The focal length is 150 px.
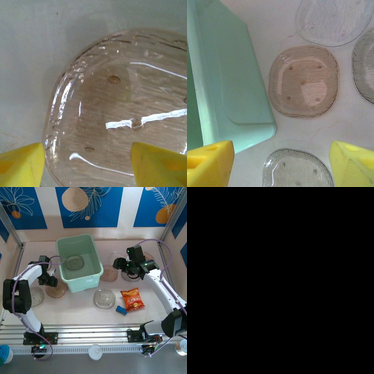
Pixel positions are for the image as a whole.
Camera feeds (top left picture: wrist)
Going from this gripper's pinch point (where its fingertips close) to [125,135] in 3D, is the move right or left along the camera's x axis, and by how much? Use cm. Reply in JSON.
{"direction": "right", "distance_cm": 3.0}

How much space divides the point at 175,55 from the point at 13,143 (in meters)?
0.148

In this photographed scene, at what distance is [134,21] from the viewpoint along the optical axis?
0.102 m

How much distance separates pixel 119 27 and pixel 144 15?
0.058ft

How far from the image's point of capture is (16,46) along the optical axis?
0.103 metres

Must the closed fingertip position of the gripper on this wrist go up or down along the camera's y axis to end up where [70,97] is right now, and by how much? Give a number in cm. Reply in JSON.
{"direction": "up", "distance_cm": 3.2}

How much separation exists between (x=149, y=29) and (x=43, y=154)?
0.349 feet

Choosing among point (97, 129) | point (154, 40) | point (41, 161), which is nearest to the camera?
point (41, 161)

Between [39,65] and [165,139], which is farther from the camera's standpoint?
[165,139]

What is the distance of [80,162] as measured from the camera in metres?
0.140

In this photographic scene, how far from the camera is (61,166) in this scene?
0.462 feet

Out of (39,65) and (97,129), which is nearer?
(39,65)

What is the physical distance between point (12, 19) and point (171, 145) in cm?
16.0

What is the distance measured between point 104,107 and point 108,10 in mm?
68

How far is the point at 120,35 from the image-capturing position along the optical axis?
105 mm

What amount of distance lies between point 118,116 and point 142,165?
5.0 centimetres

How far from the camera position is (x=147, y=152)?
0.256 ft

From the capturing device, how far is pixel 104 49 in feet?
0.352

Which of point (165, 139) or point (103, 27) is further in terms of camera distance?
point (165, 139)

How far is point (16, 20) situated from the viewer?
9.8cm

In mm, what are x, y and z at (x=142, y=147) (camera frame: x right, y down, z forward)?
(26, 29, 83)

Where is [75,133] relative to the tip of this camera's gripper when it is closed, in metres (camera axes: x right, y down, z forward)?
(-0.012, -0.001, 0.036)

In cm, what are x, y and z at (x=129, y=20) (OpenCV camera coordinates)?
(2.4, -4.8, 10.2)

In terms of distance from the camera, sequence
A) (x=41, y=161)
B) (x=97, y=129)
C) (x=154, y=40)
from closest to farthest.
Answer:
1. (x=41, y=161)
2. (x=154, y=40)
3. (x=97, y=129)

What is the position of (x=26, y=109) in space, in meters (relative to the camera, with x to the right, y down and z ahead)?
(-0.054, 0.013, 0.120)

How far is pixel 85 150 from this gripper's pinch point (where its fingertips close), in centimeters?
4.5

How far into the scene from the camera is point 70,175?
0.145 meters
